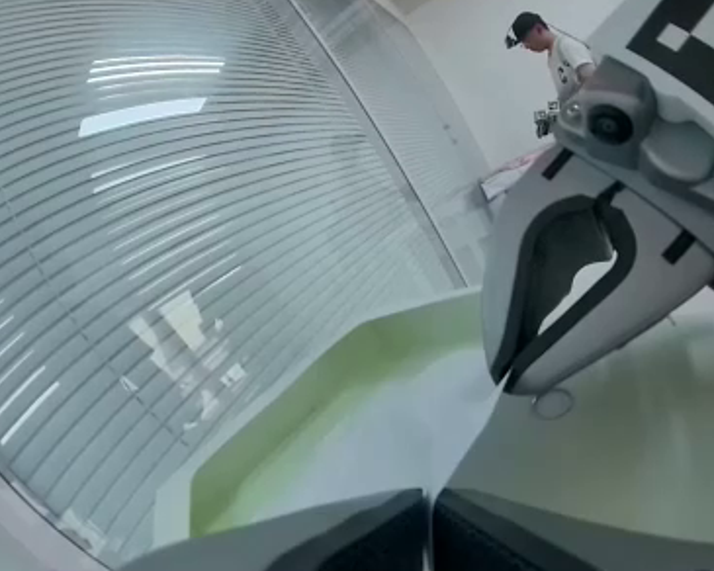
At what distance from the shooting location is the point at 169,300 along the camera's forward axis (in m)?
0.351

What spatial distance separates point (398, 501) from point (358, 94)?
1043 millimetres

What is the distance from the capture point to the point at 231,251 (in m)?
0.439

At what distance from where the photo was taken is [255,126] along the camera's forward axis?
1.811 ft

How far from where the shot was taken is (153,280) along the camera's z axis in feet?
1.129

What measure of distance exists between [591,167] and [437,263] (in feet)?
2.709

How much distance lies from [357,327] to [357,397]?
0.261 feet

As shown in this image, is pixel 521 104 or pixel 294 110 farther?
pixel 521 104

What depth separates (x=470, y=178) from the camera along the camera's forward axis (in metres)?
1.663

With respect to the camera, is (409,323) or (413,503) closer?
(413,503)

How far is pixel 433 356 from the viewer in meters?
0.293

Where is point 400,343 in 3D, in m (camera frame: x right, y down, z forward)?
(0.046, 0.062, 0.317)

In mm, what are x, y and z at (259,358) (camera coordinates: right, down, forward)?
(-140, 99, 410)

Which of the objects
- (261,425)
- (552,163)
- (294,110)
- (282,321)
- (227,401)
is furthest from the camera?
(294,110)

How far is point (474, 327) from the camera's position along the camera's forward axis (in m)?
0.248

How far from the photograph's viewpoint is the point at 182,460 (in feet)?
0.938

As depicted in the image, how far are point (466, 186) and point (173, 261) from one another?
150.5 centimetres
